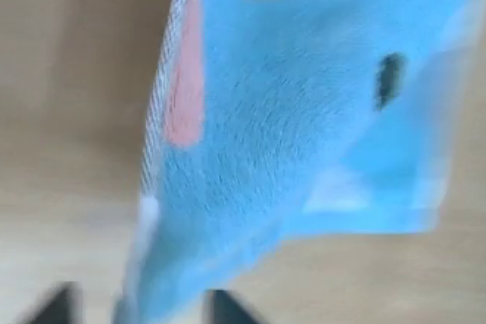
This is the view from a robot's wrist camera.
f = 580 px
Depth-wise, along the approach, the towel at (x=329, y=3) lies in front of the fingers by 6.9 inches.
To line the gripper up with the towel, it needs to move 3.4 inches to the right.
